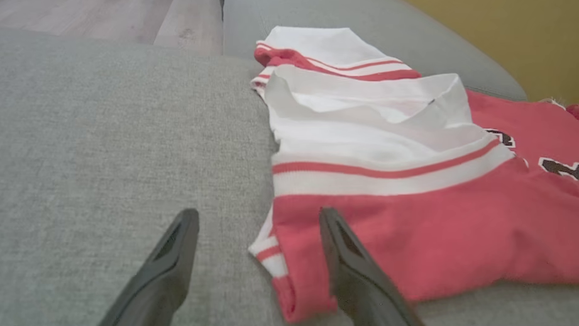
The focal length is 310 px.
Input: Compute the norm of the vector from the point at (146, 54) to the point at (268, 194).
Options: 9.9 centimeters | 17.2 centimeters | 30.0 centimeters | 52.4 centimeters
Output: 17.2 centimeters
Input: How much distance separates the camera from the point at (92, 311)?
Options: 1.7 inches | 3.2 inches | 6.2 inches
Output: 3.2 inches
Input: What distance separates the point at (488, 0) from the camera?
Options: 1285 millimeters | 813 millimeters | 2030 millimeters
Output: 813 millimeters
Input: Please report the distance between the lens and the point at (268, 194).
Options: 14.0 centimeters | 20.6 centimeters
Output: 14.0 centimeters
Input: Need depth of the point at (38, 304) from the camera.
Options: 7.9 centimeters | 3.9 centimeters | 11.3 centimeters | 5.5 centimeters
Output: 7.9 centimeters
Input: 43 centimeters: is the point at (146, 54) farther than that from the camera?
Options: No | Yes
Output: No
